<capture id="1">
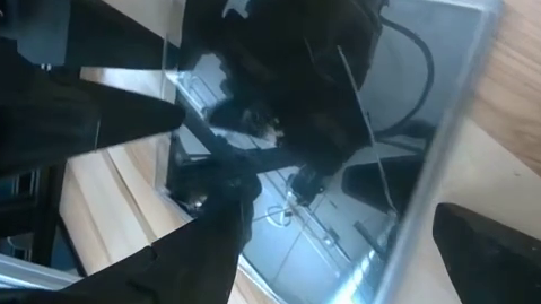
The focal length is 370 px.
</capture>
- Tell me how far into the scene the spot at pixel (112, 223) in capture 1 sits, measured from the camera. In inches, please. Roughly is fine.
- 11 in
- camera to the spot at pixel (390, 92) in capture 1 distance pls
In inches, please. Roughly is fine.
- 4 in
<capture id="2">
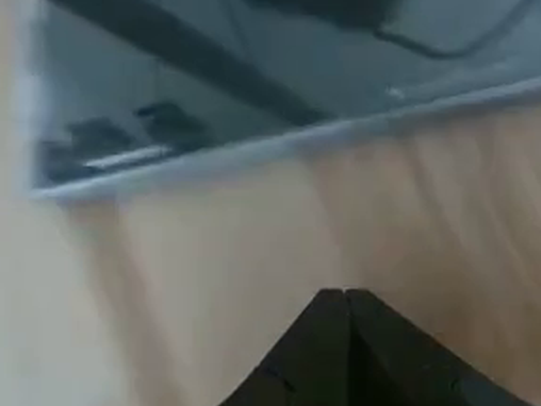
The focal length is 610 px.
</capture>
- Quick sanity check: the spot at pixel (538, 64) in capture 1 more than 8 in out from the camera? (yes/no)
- no
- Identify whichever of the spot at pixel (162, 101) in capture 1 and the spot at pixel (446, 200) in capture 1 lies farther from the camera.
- the spot at pixel (162, 101) in capture 1
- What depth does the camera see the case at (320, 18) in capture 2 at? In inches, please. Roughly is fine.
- 5 in
